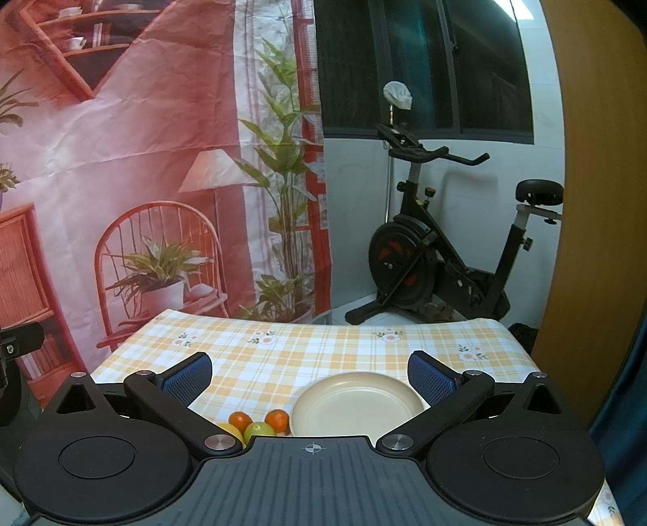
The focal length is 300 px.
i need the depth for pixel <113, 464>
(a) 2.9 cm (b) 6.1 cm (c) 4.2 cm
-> (c)
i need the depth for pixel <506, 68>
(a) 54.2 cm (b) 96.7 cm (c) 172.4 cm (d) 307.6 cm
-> (b)
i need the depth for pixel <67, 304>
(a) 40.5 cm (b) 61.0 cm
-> (b)
